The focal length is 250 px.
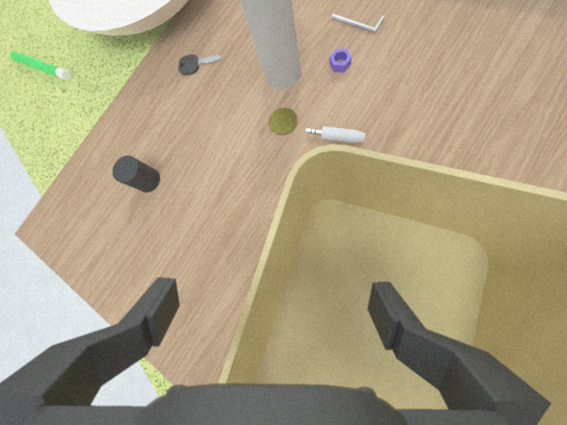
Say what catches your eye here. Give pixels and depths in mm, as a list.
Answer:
- hex key (359, 24): 223 mm
- nut (340, 56): 220 mm
- cylinder (273, 34): 173 mm
- coin (283, 121): 217 mm
- cap (135, 174): 200 mm
- plug (339, 134): 198 mm

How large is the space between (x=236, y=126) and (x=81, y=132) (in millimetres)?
167

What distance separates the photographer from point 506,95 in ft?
0.63

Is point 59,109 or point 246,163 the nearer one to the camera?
point 246,163

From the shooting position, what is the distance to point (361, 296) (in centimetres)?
17.7

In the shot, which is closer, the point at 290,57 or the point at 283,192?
the point at 283,192

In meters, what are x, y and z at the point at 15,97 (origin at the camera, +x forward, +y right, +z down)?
(0.283, -0.303, -0.130)

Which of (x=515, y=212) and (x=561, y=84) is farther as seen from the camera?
(x=561, y=84)

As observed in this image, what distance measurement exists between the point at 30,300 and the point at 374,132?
4.487 feet

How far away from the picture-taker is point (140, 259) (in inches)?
8.46

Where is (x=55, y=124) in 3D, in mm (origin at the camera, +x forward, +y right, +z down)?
(264, -240, -92)

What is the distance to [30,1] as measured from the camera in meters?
0.31

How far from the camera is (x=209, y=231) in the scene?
0.688ft

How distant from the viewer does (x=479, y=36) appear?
205 mm

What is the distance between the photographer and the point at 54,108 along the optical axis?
269 millimetres

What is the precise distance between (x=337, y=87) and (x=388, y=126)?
55mm

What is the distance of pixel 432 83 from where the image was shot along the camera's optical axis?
0.669ft

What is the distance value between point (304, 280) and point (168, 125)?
190mm
